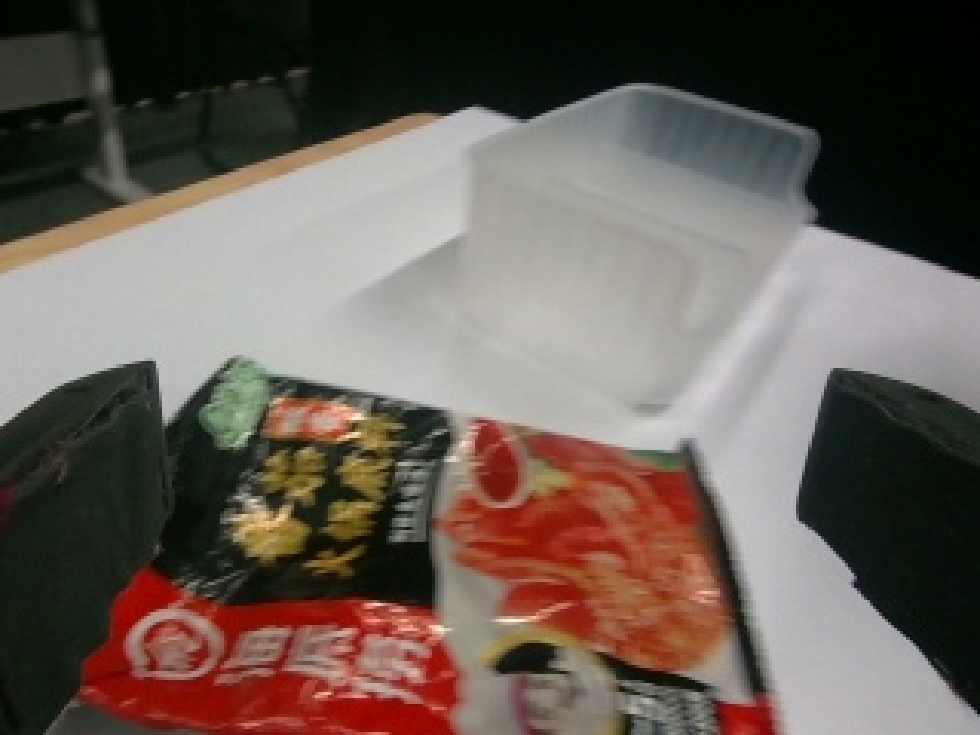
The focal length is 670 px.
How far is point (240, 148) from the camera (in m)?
2.19
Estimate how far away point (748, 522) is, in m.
0.28
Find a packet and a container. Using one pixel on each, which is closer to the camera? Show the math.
Packet: at (433, 571), depth ≈ 20.8 cm
Container: at (653, 169), depth ≈ 47.0 cm
Compare the depths: 20.8 < 47.0
Closer: packet
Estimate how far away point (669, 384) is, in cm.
31.5
